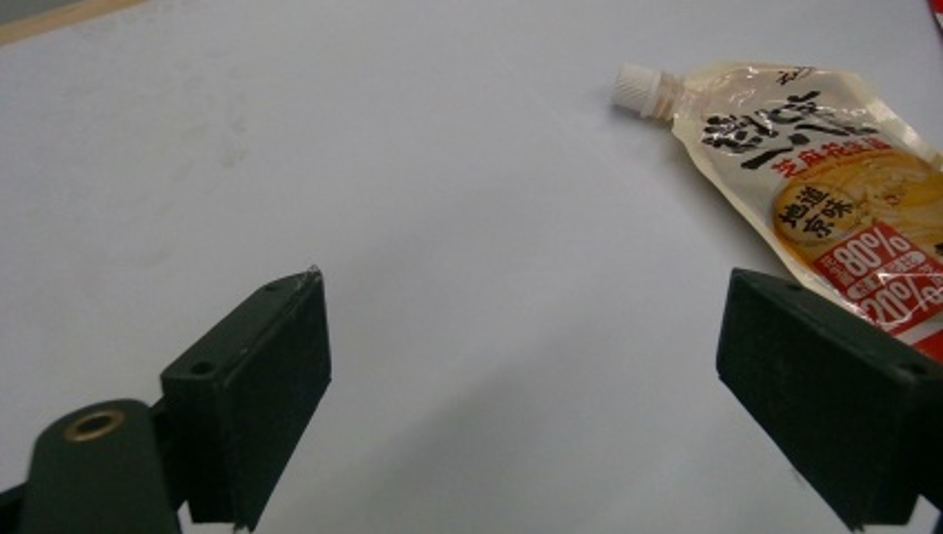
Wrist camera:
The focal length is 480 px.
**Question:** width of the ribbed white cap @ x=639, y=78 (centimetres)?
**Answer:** My estimate is 1.7 centimetres.

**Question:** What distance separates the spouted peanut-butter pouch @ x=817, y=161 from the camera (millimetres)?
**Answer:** About 169 millimetres.

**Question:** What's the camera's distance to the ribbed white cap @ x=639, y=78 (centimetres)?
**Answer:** Somewhere near 20.1 centimetres.

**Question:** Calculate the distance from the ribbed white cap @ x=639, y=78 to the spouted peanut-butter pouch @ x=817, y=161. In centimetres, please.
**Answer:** Close to 7.4 centimetres.

